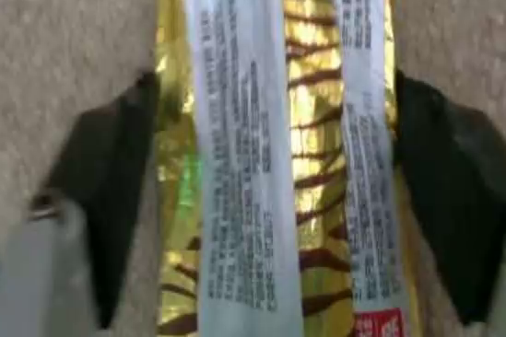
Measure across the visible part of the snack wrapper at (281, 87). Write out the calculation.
Physical span ≈ 6.1 cm
Opposite edges: (161, 88), (392, 87)
Span in pixels = √((392 − 161)² + (88 − 87)²) = 231 px
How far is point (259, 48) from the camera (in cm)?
11.1
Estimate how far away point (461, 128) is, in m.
0.096
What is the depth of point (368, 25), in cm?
11.4
